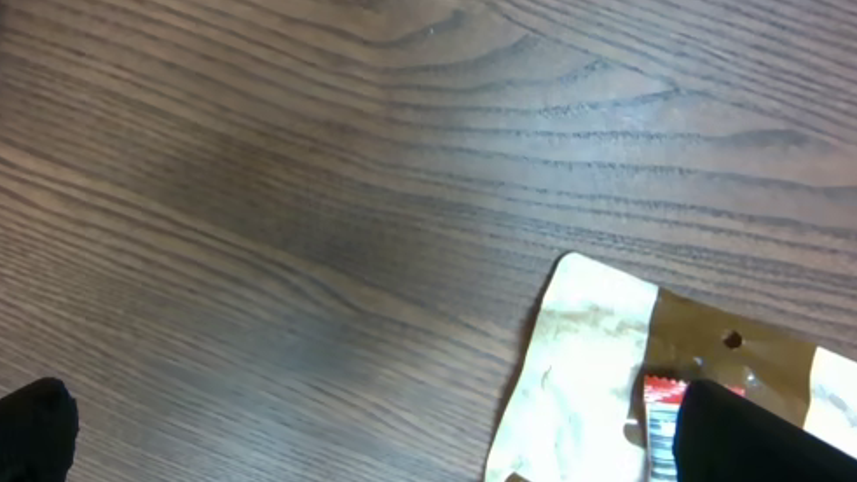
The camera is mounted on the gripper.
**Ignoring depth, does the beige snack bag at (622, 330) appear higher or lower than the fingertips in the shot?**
Higher.

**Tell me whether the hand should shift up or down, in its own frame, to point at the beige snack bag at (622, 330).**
Down.

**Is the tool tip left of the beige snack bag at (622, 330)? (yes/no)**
Yes.

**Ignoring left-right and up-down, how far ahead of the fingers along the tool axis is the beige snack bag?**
12.4 cm.

